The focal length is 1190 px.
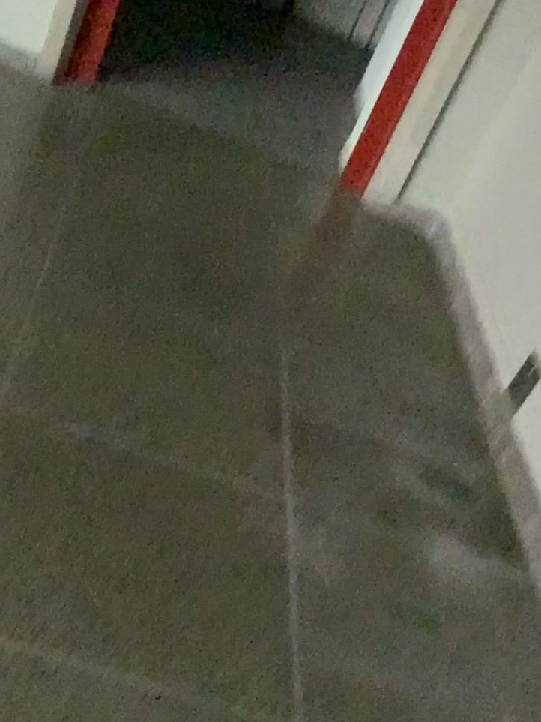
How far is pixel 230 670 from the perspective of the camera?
6.82ft

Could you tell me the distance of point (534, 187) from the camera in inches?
149

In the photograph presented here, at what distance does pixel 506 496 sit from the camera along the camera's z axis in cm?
297

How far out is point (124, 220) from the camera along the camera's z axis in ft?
11.5

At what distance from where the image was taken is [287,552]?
2435mm

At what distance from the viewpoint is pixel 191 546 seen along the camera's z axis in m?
2.33

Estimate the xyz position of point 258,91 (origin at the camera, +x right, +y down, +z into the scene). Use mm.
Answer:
(-51, -1108, 5056)

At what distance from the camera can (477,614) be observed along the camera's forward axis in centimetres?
253

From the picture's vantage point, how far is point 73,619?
203cm

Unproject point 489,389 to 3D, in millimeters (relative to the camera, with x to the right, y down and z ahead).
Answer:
(630, 85, 3467)

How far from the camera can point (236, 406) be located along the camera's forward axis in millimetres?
2850
